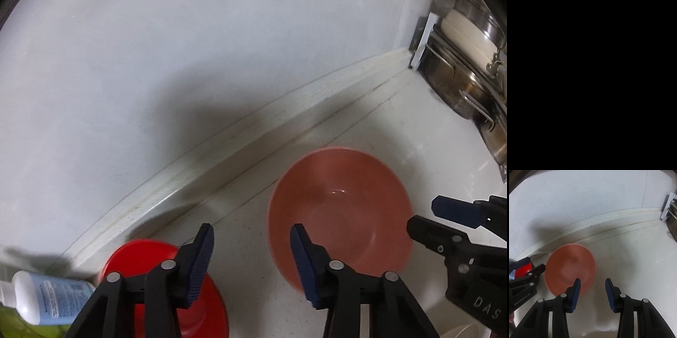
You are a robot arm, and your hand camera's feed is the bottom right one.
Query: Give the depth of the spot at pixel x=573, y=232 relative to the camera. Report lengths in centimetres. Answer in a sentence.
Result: Looking through the camera, the spot at pixel x=573, y=232 is about 21.5cm away.
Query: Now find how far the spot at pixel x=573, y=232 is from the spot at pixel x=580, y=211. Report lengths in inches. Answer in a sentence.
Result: The distance from the spot at pixel x=580, y=211 to the spot at pixel x=573, y=232 is 2.4in.
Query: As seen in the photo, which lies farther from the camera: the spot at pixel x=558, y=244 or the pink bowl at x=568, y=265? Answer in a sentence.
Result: Comparing the pink bowl at x=568, y=265 and the spot at pixel x=558, y=244, the more distant object is the spot at pixel x=558, y=244.
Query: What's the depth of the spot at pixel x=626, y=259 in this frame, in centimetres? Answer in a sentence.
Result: The spot at pixel x=626, y=259 is at a depth of 19.7cm.
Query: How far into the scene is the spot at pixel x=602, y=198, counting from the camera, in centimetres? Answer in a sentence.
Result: The distance from the camera to the spot at pixel x=602, y=198 is 16.1cm.
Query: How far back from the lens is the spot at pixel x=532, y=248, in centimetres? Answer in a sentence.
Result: The distance between the lens and the spot at pixel x=532, y=248 is 21.4cm.
